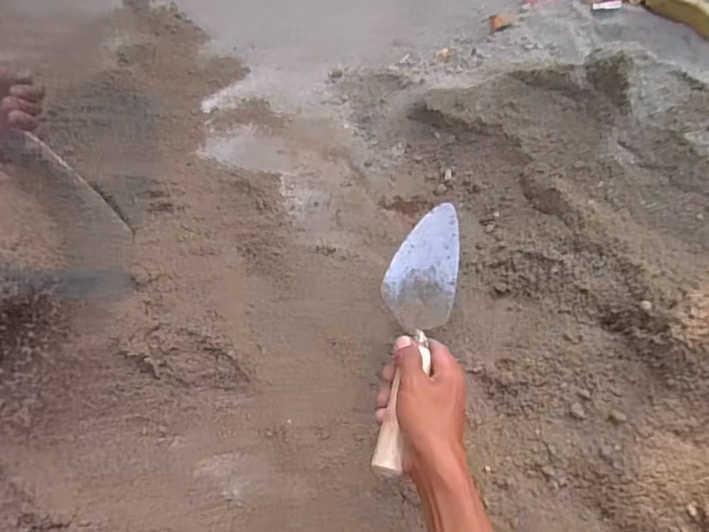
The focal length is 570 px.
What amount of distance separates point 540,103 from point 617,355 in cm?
35.5

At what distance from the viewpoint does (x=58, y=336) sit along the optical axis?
22.91 inches

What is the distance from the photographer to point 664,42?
0.906m

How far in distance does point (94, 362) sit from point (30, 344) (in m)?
0.068

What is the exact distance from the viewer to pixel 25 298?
1.800 feet

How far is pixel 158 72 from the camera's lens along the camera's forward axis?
87.8cm

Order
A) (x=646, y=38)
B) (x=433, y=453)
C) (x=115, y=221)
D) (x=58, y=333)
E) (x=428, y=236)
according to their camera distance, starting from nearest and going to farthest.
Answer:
(x=433, y=453) → (x=58, y=333) → (x=428, y=236) → (x=115, y=221) → (x=646, y=38)

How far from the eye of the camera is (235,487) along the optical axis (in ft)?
2.017

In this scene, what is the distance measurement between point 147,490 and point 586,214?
60.4cm

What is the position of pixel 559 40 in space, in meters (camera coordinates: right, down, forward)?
(0.323, -0.355, 0.902)

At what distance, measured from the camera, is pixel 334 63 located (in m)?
0.953

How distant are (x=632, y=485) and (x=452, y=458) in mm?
249

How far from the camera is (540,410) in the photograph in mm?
650

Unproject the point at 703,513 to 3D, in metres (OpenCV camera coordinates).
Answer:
(0.340, 0.241, 0.558)

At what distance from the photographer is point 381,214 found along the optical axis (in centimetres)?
80.5

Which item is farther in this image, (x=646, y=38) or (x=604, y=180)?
(x=646, y=38)

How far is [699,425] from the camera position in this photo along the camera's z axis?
59.8cm

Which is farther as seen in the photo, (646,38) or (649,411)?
(646,38)

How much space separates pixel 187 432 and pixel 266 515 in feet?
0.422

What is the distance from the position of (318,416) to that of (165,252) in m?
0.265

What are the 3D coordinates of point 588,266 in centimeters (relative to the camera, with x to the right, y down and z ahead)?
(28.6, 0.1, 69.9)

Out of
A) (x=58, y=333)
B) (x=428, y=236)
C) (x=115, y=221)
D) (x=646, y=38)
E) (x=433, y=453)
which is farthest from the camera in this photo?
(x=646, y=38)
